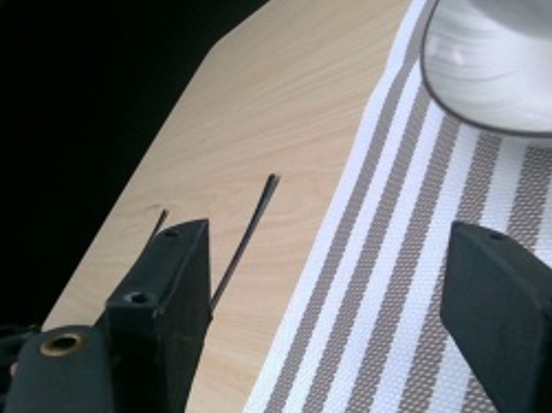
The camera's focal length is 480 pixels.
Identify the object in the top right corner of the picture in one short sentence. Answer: It is a white, rounded dish with a dark rim.
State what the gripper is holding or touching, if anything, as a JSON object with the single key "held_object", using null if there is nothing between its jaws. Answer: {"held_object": null}
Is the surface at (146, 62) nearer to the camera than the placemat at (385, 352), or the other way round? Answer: placemat at (385, 352)
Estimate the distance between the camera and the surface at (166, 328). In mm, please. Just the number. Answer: 71
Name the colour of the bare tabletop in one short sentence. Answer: The tabletop is a light tan wood colour.
